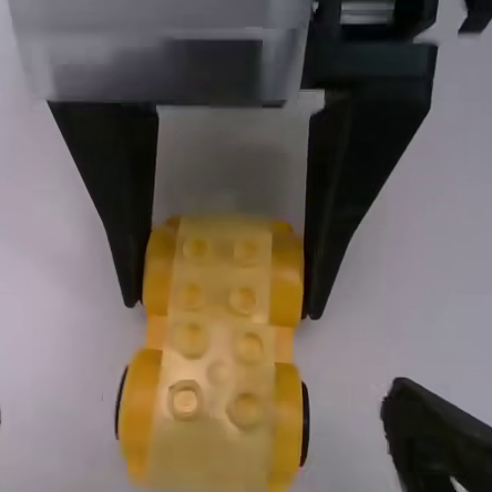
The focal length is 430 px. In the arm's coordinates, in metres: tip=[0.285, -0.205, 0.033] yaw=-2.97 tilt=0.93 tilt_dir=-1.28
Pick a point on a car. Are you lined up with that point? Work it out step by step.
Car: pixel (218, 342)
Spot straight below the gripper: (202, 415)
Offset right in the picture ≈ 0.006 m
Offset up in the picture ≈ 0.021 m
Picture right, in the arm's axes = (cos(yaw), sin(yaw)) = (cos(-2.97), sin(-2.97)) = (-0.985, -0.171)
Picture up, in the arm's axes = (-sin(yaw), cos(yaw)) = (0.171, -0.985)
Move = offset right · picture right + offset up · picture up = 0.006 · (-0.985, -0.171) + 0.021 · (0.171, -0.985) = (-0.002, -0.022) m
New position = tip + move = (0.285, -0.205) + (-0.002, -0.022) = (0.283, -0.227) m
Length of the move = √((-0.002)² + (-0.022)²) = 0.022 m
Lined up (within 0.02 m)? 0.022 ≥ 0.02, so no
